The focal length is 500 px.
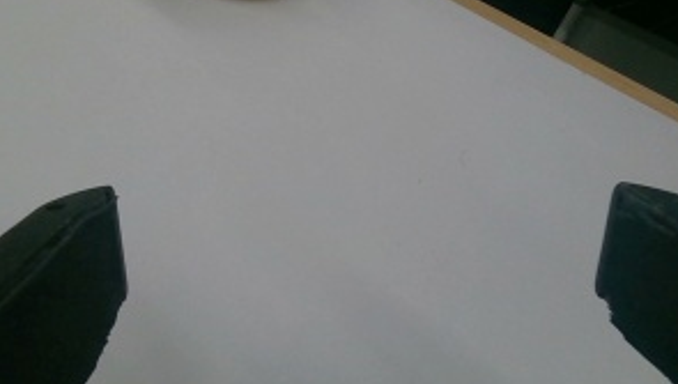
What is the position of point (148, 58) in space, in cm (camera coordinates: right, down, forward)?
(-10.3, -7.2, 26.2)

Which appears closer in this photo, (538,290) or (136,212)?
(136,212)

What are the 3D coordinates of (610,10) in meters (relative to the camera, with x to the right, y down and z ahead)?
(0.832, -0.560, 1.541)

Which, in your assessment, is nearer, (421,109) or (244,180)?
(244,180)

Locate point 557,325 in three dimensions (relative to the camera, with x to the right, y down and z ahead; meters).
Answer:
(0.089, 0.054, 0.210)

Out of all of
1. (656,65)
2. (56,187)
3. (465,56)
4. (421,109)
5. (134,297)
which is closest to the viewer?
(134,297)

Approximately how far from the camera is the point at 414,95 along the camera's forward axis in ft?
1.018

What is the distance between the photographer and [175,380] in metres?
0.151

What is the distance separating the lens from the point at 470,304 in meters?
0.205

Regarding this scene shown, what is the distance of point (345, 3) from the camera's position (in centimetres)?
38.2

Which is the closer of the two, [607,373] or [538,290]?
[607,373]

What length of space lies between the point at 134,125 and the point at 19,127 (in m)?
0.046

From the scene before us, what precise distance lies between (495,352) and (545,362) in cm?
2.1

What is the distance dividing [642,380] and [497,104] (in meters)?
0.184

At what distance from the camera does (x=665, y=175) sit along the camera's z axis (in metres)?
0.322

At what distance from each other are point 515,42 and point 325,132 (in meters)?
0.238

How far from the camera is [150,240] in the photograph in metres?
0.184

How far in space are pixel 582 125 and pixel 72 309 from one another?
1.122 feet

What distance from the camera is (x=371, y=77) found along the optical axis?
1.022 feet

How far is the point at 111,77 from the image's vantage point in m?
0.243

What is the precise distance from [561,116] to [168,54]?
256 mm

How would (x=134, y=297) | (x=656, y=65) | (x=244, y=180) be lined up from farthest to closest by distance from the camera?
(x=656, y=65), (x=244, y=180), (x=134, y=297)

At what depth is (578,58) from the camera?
19.00 inches
